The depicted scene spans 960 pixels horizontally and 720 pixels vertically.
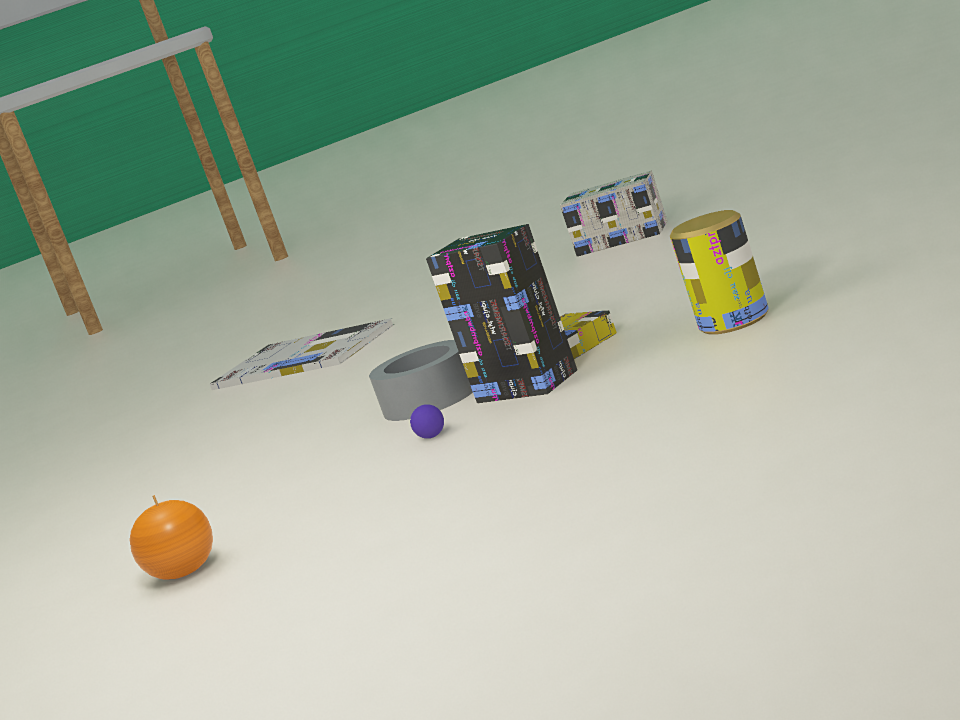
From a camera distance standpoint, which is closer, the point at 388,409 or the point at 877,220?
the point at 388,409

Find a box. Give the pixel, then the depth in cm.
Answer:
[614, 213], 219.5 cm

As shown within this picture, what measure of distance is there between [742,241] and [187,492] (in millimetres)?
644

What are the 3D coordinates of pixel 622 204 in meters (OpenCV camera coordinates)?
(0.193, -0.210, 2.188)

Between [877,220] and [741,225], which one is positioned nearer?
[741,225]

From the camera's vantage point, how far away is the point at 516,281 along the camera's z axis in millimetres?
1615

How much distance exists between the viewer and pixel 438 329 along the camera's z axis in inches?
82.13

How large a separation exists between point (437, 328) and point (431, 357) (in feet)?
0.998

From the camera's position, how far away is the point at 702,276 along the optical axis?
161.6 centimetres

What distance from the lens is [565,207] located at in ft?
7.250

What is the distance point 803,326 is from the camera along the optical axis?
1566mm

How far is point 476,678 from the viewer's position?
1.061 m

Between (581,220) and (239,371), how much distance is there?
1.672 feet

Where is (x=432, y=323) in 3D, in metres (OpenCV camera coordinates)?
(-0.063, -0.048, 2.132)

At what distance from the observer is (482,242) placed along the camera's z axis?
1629mm

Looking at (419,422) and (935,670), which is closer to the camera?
(935,670)

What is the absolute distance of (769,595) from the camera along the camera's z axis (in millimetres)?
1034

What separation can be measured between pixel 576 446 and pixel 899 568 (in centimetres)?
47.6
